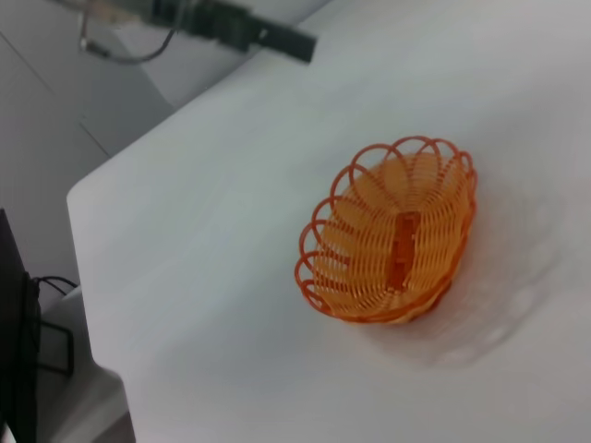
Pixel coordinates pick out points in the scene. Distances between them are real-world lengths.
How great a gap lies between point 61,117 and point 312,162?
704 mm

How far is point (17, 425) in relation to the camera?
29.57 inches

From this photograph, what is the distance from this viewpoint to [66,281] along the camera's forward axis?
108.0cm

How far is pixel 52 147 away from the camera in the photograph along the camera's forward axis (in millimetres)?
1091

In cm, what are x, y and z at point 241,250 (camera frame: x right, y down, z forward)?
(-5.6, 2.6, 51.6)

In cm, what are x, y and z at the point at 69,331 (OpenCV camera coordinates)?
(-38.8, 18.3, 94.5)

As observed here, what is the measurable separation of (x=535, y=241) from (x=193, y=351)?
10.73 inches

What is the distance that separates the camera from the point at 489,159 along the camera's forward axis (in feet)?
1.460

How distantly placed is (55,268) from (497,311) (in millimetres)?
1065

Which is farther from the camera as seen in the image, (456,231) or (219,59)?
(219,59)

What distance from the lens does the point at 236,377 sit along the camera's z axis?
41.5 centimetres

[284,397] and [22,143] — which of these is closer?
[284,397]

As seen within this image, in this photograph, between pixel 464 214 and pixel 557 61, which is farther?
pixel 557 61

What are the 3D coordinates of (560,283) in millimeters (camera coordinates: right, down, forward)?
(158, 37, 344)

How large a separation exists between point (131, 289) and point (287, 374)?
233mm

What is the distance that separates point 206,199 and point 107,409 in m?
0.377

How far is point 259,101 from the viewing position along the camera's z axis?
2.361ft

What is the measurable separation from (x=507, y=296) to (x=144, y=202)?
0.457 metres

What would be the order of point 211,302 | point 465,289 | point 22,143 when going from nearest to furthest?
point 465,289 → point 211,302 → point 22,143

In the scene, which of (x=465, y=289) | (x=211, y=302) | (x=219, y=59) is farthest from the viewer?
(x=219, y=59)

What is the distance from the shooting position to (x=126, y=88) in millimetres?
1085

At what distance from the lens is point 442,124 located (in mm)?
505

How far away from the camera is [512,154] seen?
437mm
